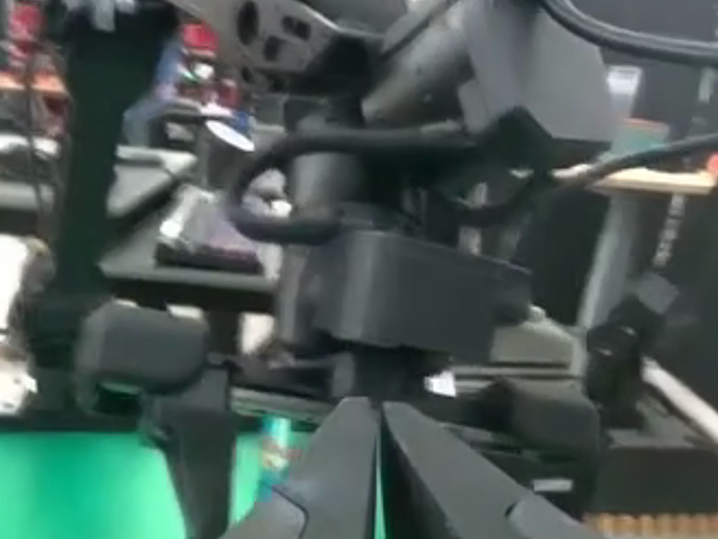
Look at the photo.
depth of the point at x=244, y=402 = 247 mm.
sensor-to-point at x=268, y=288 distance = 966 mm.
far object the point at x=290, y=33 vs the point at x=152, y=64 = The point at x=152, y=64.
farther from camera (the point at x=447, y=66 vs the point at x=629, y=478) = The point at x=629, y=478.
